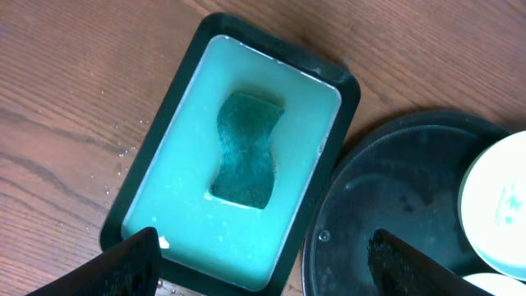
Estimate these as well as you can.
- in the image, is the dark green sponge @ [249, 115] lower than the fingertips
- no
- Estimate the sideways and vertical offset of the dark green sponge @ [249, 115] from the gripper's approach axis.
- left: 2 cm, down: 2 cm
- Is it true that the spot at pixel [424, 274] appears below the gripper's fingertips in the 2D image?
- yes
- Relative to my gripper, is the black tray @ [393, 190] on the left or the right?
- right
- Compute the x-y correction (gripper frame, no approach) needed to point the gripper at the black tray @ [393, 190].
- right: 16 cm, down: 12 cm
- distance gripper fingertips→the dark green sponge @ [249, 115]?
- about 20 cm
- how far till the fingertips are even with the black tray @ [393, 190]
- about 20 cm
